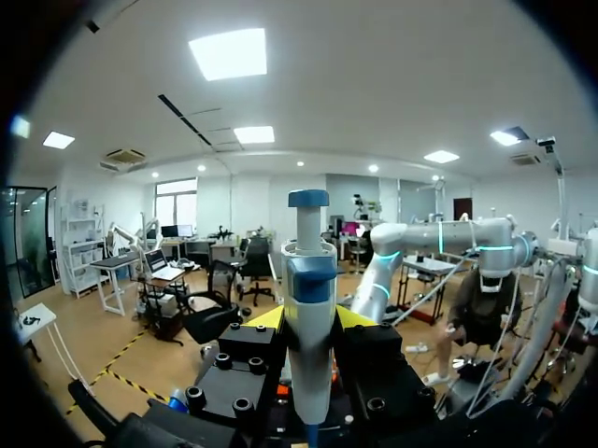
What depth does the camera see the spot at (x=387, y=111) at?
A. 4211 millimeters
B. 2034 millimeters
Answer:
B
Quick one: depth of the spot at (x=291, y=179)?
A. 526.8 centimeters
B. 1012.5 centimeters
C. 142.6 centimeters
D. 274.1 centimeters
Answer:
A
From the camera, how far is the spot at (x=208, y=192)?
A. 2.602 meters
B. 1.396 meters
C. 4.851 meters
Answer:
C
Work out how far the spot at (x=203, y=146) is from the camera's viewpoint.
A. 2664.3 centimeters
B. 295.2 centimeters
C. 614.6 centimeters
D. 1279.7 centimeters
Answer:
B
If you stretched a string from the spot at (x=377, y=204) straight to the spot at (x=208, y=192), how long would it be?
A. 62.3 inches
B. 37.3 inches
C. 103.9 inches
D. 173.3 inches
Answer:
D
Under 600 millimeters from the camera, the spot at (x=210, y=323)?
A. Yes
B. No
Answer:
B
